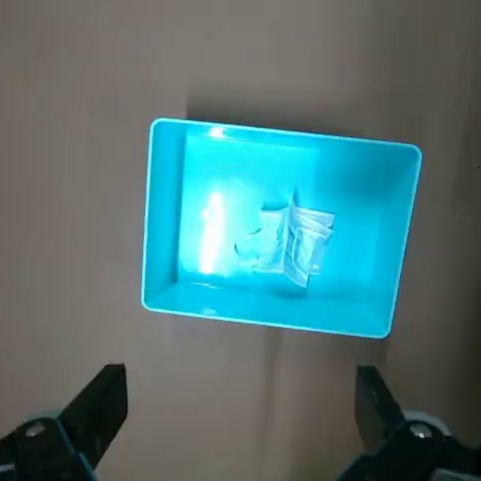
Euclidean distance to the blue box at (263, 312) from fingertips ... 38 centimeters.
the used mask at (288, 246) lateral position vs fingertips ... 4 centimeters to the right.
forward gap from fingertips along the gripper's axis to the used mask at (288, 246) ... 42 centimeters.
